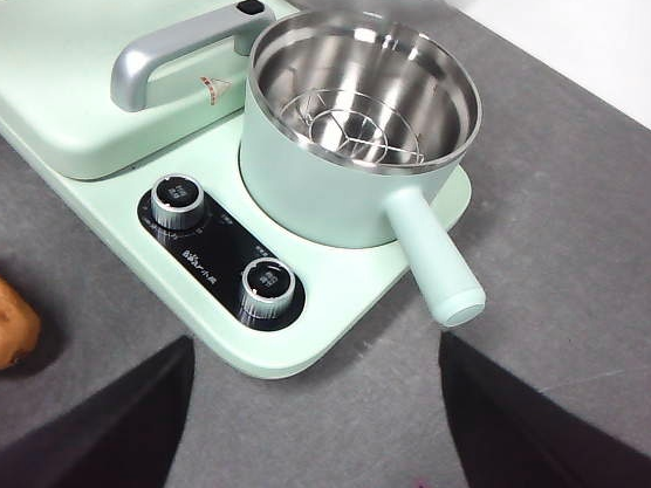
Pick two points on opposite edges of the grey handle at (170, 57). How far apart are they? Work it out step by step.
True span ≈ 13.0 cm
Endpoints: (111, 88), (269, 8)
Span in pixels = √((269 - 111)² + (88 - 8)²) = 177 px
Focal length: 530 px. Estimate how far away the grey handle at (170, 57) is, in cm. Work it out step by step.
Distance = focal length × true span / span in pixels = 530 × 13.0 / 177 = 38.9 cm
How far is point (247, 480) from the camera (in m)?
0.323
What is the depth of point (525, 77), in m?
0.663
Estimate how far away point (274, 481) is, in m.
0.325
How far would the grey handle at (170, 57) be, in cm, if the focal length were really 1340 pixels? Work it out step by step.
Distance = focal length × true span / span in pixels = 1340 × 13.0 / 177 = 98.4 cm
